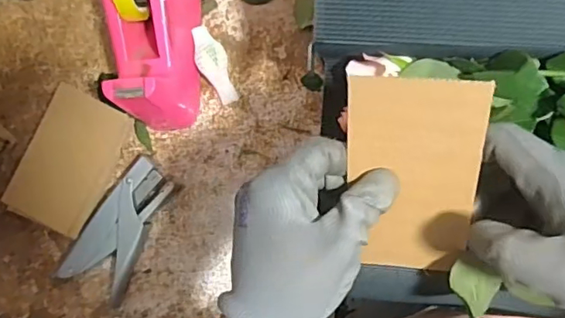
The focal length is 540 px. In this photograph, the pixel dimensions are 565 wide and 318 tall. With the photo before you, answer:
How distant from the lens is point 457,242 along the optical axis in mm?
341

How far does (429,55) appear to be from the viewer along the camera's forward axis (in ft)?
1.25

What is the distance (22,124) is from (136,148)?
0.13m

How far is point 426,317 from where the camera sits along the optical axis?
40.1cm

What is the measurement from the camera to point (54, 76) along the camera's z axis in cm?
60.5

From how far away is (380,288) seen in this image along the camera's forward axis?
15.38 inches

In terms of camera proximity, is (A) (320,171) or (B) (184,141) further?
(B) (184,141)

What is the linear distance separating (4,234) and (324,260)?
43.7cm

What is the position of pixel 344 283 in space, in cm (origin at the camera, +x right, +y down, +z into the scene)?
(3.4, 6.9, 29.8)

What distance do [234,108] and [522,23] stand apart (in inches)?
11.88

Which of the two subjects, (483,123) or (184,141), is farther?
(184,141)

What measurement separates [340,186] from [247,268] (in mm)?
83

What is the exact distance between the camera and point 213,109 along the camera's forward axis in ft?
1.88

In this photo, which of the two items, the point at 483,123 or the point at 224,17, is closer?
the point at 483,123

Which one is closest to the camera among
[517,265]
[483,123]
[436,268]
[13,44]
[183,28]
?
[517,265]

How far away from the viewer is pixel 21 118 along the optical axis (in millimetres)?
601

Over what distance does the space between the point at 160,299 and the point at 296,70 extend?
0.908 feet

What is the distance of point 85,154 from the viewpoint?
56.8cm

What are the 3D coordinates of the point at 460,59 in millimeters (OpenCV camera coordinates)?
(129, -72, 385)

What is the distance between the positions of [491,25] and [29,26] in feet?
1.60

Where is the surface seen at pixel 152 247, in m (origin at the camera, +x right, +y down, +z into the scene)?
(-0.135, 0.092, 0.571)

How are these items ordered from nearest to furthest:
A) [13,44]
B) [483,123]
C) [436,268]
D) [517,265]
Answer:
[517,265]
[483,123]
[436,268]
[13,44]

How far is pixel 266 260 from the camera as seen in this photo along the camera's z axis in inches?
11.66
